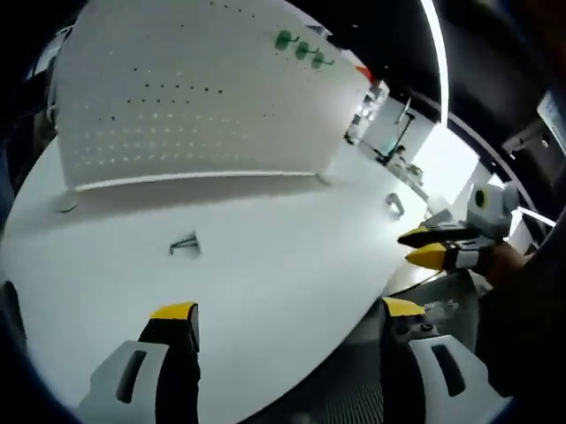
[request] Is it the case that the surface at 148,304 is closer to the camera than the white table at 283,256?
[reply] yes
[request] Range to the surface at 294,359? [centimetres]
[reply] about 17.0 centimetres
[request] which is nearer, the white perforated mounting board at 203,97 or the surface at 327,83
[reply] the white perforated mounting board at 203,97
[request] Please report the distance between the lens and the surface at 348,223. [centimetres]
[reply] about 46.3 centimetres
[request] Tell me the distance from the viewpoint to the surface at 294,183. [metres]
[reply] about 0.504 metres
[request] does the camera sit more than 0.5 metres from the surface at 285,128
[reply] no
